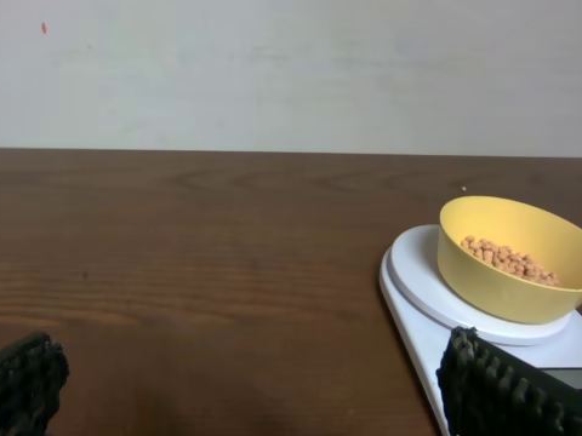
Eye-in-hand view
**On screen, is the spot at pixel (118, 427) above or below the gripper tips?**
below

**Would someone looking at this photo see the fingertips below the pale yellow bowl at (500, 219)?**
yes

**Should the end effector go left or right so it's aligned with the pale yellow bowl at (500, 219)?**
right

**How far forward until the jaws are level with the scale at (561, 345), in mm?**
145mm

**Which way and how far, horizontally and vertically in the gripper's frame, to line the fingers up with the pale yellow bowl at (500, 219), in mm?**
right: 216mm, then down: 81mm

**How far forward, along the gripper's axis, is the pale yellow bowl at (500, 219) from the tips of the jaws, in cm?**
24.1cm

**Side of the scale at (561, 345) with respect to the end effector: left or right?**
right

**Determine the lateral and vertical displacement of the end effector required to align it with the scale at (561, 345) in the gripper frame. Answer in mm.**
right: 224mm, then down: 137mm

